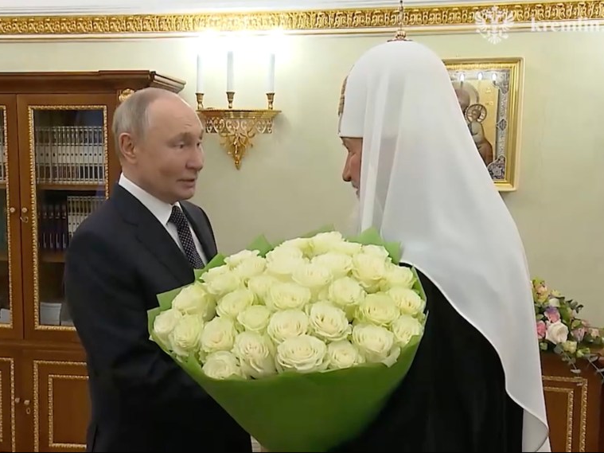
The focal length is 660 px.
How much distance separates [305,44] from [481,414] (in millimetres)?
2396

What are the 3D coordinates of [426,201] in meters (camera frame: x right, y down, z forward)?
(0.21, -0.04, 1.14)

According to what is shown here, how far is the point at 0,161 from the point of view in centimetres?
307

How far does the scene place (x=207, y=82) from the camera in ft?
10.6

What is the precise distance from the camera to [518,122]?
3.03 meters

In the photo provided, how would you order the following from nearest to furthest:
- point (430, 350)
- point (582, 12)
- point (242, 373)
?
point (242, 373) → point (430, 350) → point (582, 12)

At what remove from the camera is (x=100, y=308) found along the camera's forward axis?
1.42 meters

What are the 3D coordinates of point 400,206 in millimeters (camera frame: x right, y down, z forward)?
(171, -35, 1157)

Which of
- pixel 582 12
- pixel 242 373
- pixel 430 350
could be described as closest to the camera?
pixel 242 373

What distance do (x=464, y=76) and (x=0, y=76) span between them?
2093 mm

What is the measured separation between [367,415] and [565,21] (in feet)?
8.58

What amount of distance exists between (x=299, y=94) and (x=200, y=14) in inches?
24.2

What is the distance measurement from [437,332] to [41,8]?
9.64ft

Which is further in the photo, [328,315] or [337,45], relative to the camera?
[337,45]

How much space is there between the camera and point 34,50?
334 centimetres

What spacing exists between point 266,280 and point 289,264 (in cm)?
4

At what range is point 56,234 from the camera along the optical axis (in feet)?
10.1

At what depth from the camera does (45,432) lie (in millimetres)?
3081

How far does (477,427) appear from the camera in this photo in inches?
42.4

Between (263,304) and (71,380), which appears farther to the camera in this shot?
(71,380)

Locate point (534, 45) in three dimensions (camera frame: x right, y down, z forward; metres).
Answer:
(1.05, -0.82, 3.02)

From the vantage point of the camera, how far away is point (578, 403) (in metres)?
2.54

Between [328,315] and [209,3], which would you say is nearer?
[328,315]
